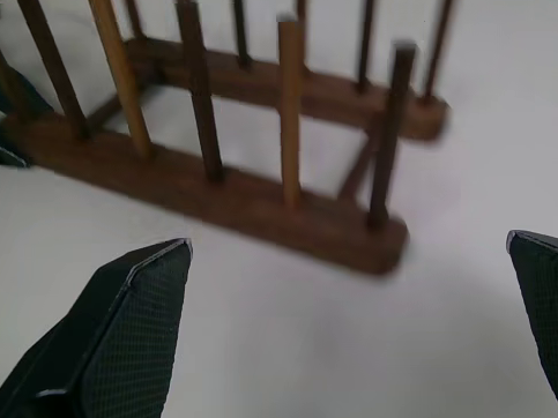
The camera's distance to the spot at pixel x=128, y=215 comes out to 0.227 metres.
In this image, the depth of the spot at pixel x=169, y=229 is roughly 0.219 metres.
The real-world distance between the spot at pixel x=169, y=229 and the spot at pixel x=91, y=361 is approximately 0.160 metres.
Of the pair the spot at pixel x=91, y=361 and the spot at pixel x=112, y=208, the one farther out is the spot at pixel x=112, y=208.
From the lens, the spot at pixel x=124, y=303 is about 0.071 metres away.
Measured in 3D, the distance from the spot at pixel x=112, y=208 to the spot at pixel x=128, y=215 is 0.011 metres.
